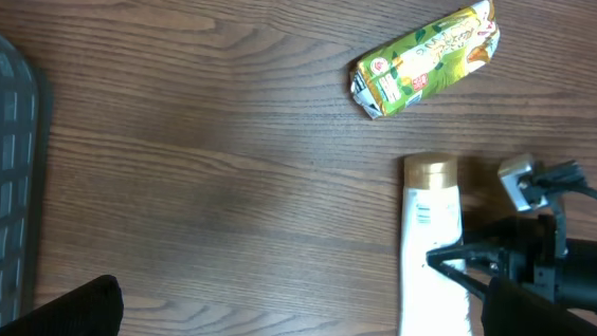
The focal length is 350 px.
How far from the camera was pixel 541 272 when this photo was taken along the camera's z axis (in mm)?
261

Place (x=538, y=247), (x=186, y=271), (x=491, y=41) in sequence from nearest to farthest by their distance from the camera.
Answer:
1. (x=538, y=247)
2. (x=491, y=41)
3. (x=186, y=271)

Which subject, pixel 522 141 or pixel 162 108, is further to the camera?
pixel 522 141

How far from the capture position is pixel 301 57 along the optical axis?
1.092 feet

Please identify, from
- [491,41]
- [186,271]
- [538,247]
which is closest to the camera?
[538,247]

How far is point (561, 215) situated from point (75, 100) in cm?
43.1

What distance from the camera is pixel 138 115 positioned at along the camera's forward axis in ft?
1.07

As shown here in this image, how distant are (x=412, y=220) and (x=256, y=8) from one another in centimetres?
25.1

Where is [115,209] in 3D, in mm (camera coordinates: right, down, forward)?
(-181, 42, 338)

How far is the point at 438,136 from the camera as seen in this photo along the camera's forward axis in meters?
0.35

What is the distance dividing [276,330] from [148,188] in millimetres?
202

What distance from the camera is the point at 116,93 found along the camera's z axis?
323 millimetres

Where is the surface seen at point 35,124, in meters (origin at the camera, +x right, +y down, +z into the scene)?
(-0.228, -0.038, 0.295)

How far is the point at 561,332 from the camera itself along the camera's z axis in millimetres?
64

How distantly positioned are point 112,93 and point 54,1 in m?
0.09

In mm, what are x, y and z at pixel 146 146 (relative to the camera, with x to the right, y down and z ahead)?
(-147, -21, 332)

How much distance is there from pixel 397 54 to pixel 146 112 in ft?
0.78

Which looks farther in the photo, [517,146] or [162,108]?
[517,146]

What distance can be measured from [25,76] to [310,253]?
0.972 ft

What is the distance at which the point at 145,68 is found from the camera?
32.2 centimetres

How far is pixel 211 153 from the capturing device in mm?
338

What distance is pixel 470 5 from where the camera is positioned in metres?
0.34

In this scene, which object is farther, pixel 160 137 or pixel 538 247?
pixel 160 137
